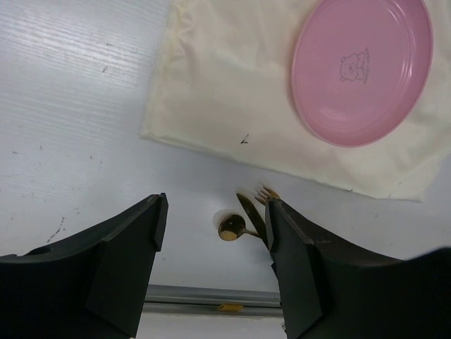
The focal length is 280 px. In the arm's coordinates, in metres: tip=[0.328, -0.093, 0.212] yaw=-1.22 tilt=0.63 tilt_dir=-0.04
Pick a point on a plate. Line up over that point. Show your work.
Plate: at (362, 60)
Where the gripper would land: (177, 137)
Offset right in the image: about 0.239 m
Offset up in the image: about 0.091 m
Image right, in the arm's axes = (cos(yaw), sin(yaw)) = (cos(-1.22), sin(-1.22)) = (0.344, -0.939)
Image up, in the arm's axes = (-sin(yaw), cos(yaw)) = (0.939, 0.344)
Move = offset right * image right + offset up * image up = 0.239 * (0.344, -0.939) + 0.091 * (0.939, 0.344) = (0.168, -0.193) m
Goal = tip + move = (0.328, -0.093) + (0.168, -0.193) = (0.496, -0.286) m
Distance to move = sqrt(0.168^2 + (-0.193)^2) = 0.256 m
Already lined up (within 0.02 m)? 0.256 >= 0.02, so no
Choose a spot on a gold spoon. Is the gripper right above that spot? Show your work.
Gold spoon: at (232, 226)
Where the gripper would land: (177, 137)
Offset right in the image: about 0.069 m
Offset up in the image: about -0.125 m
Image right, in the arm's axes = (cos(yaw), sin(yaw)) = (cos(-1.22), sin(-1.22)) = (0.344, -0.939)
Image up, in the arm's axes = (-sin(yaw), cos(yaw)) = (0.939, 0.344)
Move = offset right * image right + offset up * image up = 0.069 * (0.344, -0.939) + (-0.125) * (0.939, 0.344) = (-0.094, -0.108) m
Goal = tip + move = (0.328, -0.093) + (-0.094, -0.108) = (0.234, -0.201) m
Distance to move = sqrt((-0.094)^2 + (-0.108)^2) = 0.143 m
Lined up (within 0.02 m)? 0.143 >= 0.02, so no
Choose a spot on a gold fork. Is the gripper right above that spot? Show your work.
Gold fork: at (265, 193)
Where the gripper would land: (177, 137)
Offset right in the image: about 0.120 m
Offset up in the image: about -0.086 m
Image right, in the arm's axes = (cos(yaw), sin(yaw)) = (cos(-1.22), sin(-1.22)) = (0.344, -0.939)
Image up, in the arm's axes = (-sin(yaw), cos(yaw)) = (0.939, 0.344)
Move = offset right * image right + offset up * image up = 0.120 * (0.344, -0.939) + (-0.086) * (0.939, 0.344) = (-0.039, -0.142) m
Goal = tip + move = (0.328, -0.093) + (-0.039, -0.142) = (0.289, -0.235) m
Distance to move = sqrt((-0.039)^2 + (-0.142)^2) = 0.147 m
Lined up (within 0.02 m)? 0.147 >= 0.02, so no
